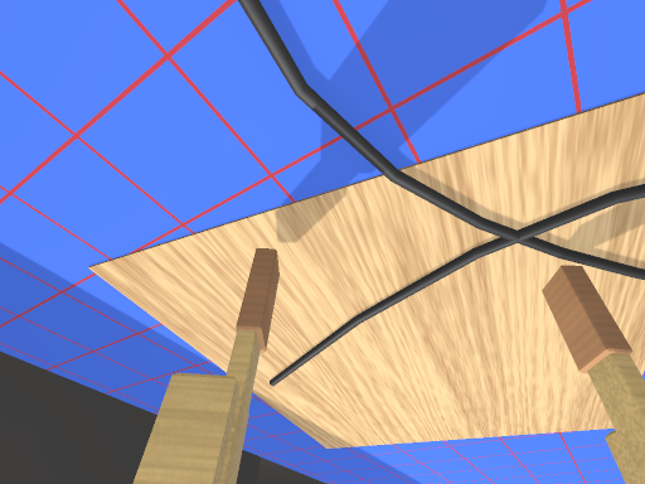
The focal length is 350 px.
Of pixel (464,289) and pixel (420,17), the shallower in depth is pixel (420,17).
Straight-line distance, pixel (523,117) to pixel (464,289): 75 millimetres.
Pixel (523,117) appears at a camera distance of 96 millimetres.
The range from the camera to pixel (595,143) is 99 millimetres.
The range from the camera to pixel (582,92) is 91 millimetres.
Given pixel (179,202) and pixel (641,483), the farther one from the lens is pixel (179,202).
